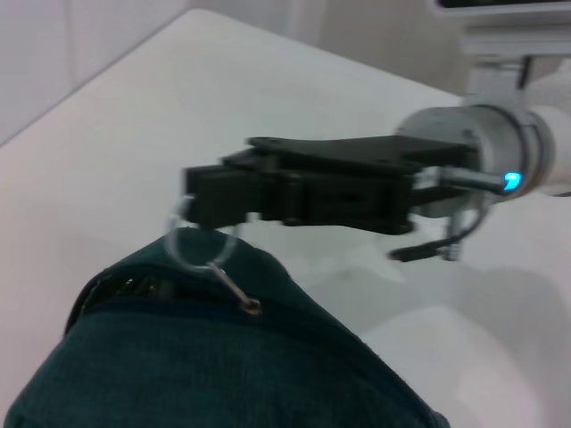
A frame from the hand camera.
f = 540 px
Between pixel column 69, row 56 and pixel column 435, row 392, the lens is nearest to pixel column 435, row 392.
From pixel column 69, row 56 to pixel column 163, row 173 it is 15.1 cm.
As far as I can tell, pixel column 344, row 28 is 125.7 cm from the camera.
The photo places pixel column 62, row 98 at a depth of 56.3 cm.
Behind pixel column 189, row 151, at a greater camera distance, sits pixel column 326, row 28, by 71.0 cm.
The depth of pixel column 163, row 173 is 52.8 cm.
